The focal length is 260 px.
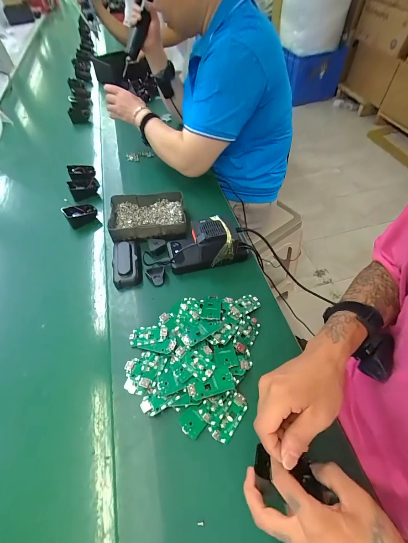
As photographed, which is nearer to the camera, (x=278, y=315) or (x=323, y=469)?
(x=323, y=469)

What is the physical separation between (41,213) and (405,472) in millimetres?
828

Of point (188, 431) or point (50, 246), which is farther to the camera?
point (50, 246)

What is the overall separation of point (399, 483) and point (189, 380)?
288mm

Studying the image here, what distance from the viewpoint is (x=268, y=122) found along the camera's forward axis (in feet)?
2.094

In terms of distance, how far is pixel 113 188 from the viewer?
657 millimetres

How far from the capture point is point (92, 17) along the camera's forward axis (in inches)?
53.99

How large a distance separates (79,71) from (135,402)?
1.480 meters

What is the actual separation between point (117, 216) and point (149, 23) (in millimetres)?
601

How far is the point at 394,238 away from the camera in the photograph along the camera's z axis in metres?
0.366

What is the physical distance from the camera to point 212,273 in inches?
20.40

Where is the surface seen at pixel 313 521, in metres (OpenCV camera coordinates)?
(0.096, 0.221, 0.229)

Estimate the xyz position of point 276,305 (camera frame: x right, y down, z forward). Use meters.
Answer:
(0.131, 0.062, 0.472)

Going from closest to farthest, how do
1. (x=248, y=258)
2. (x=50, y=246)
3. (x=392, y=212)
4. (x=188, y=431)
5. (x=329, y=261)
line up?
(x=188, y=431)
(x=248, y=258)
(x=50, y=246)
(x=329, y=261)
(x=392, y=212)

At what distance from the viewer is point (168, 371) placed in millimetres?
383

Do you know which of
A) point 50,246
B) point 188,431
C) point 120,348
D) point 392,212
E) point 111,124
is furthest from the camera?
point 392,212

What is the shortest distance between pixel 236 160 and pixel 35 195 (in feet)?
1.831

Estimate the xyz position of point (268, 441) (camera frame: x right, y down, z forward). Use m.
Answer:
(0.064, 0.167, 0.256)

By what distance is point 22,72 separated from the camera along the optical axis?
1.332 m

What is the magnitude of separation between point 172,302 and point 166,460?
0.232m

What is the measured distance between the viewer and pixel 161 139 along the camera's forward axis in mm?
633

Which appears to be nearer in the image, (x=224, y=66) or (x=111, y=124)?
(x=224, y=66)

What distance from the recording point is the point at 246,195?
30.20 inches
